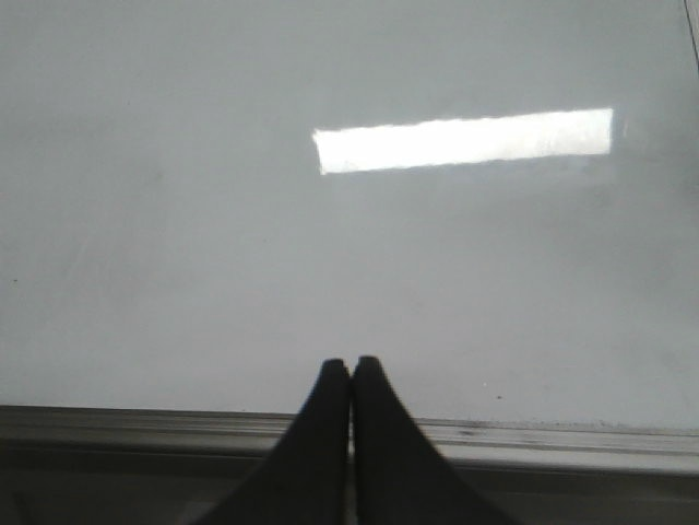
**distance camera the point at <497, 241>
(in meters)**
0.280

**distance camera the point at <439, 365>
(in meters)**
0.265

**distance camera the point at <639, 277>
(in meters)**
0.264

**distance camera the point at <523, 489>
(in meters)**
0.254

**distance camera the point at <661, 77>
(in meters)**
0.292

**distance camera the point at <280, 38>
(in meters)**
0.336

